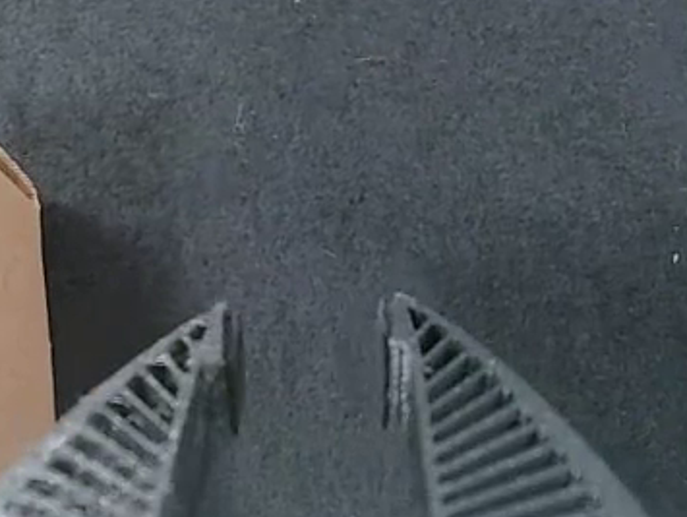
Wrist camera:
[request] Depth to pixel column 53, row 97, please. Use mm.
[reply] 219 millimeters
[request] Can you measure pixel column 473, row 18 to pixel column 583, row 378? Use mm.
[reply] 92 millimeters
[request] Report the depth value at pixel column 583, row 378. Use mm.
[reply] 188 millimeters
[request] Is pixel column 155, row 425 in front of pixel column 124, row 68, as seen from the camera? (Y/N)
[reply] Y
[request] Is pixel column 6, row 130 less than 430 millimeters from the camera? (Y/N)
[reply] Y
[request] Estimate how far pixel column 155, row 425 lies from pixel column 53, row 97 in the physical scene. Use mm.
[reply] 138 millimeters
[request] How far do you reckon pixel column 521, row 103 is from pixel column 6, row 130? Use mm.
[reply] 127 millimeters
